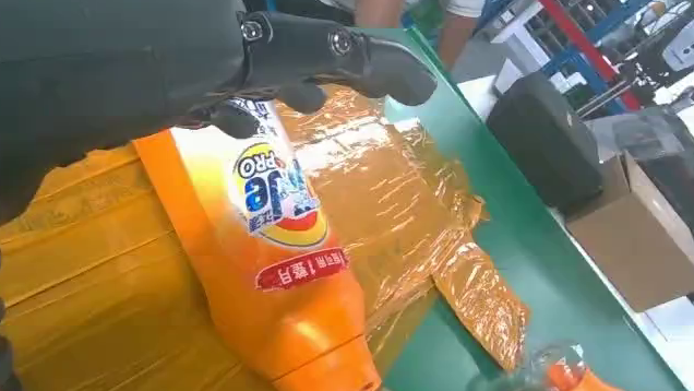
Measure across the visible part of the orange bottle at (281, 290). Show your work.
Actual span: about 7.5 cm
Opposite edges: (214, 321), (347, 262)
Span in pixels = sqrt((347 - 214)^2 + (321 - 262)^2) = 145 px
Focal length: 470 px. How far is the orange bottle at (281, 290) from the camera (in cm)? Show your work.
Depth = focal length * actual span / span in pixels = 470 * 7.5 / 145 = 24.3 cm
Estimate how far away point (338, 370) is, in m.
0.23
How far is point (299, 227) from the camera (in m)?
0.24
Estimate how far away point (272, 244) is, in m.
0.23
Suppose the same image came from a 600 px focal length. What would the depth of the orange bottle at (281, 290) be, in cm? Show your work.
Depth = focal length * actual span / span in pixels = 600 * 7.5 / 145 = 31.0 cm
